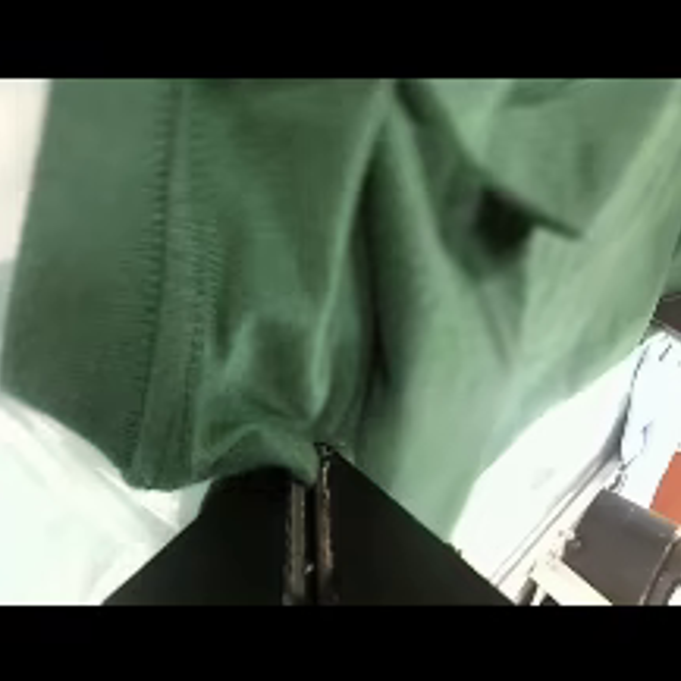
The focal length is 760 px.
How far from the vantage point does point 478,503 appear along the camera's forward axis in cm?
44.4

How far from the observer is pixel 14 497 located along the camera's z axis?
0.154 m

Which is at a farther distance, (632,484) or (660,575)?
(632,484)

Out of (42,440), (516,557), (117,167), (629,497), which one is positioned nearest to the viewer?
(117,167)

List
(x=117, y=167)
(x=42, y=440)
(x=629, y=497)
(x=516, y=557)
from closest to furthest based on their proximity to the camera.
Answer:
(x=117, y=167)
(x=42, y=440)
(x=516, y=557)
(x=629, y=497)

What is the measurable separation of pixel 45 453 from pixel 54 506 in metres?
0.016

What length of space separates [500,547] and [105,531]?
406 mm

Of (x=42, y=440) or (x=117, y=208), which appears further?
(x=42, y=440)

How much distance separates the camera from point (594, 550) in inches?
25.62

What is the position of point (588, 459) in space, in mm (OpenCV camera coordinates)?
(217, 105, 665)

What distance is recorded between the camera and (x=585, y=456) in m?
0.644

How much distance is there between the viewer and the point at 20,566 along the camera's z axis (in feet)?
0.537

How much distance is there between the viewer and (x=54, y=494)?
16.3 cm

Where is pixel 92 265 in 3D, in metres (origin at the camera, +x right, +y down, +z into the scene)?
(-0.042, -0.013, 0.126)

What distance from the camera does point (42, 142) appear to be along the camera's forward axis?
12.3 centimetres

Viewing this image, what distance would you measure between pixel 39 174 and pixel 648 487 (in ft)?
2.714

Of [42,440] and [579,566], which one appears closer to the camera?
[42,440]

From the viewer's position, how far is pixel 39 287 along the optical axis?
129 mm

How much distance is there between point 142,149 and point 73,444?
0.071 meters

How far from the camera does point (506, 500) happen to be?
494mm

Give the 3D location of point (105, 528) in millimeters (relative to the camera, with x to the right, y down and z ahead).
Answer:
(-57, 46, 181)

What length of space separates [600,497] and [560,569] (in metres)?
0.080

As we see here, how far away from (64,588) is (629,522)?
577 mm
